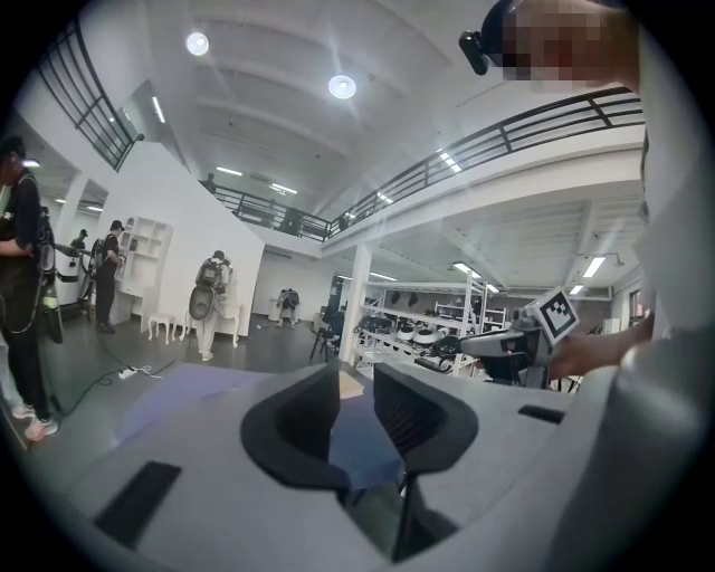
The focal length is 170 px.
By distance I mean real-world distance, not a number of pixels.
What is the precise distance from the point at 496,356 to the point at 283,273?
20.066 feet

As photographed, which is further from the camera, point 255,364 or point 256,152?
point 256,152

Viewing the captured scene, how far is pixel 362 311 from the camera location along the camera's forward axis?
10.744 feet

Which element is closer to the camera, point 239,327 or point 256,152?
point 239,327

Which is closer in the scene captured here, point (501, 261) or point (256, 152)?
point (501, 261)

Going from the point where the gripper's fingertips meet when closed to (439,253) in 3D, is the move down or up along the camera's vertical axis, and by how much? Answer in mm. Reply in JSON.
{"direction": "up", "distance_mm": 759}

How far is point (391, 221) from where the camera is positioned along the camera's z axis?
2675 mm

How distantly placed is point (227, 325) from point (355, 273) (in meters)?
2.75

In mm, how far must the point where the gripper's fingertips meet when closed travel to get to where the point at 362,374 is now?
3030

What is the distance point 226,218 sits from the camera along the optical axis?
2.73 metres

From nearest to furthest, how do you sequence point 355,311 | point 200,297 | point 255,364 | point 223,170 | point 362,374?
1. point 200,297
2. point 255,364
3. point 362,374
4. point 355,311
5. point 223,170

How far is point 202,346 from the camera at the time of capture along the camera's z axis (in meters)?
1.89

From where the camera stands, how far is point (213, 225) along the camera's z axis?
2.60 m

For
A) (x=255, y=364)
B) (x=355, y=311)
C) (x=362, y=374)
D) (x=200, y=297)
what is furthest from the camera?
(x=355, y=311)

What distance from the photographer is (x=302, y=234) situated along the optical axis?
539.2cm

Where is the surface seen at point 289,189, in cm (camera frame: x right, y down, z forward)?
(-306.4, -439.0, 702.0)

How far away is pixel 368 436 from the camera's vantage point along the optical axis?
1.726 feet

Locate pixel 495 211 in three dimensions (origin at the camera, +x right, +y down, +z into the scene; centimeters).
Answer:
(149.3, -76.0, 141.2)

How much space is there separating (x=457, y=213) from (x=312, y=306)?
222.26 inches

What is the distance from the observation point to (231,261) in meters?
2.86

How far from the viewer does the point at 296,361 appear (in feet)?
8.93

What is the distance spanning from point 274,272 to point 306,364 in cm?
387.2

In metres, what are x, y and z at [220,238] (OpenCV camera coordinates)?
(-2.611, -0.861, 2.704)

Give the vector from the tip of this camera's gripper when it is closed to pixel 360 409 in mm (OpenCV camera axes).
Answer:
(16, 564, 597)

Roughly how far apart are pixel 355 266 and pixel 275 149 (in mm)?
5520

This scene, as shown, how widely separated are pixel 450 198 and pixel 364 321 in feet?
7.92

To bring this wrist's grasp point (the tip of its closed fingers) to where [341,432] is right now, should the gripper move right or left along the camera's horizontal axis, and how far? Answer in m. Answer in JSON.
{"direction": "left", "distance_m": 0.063}
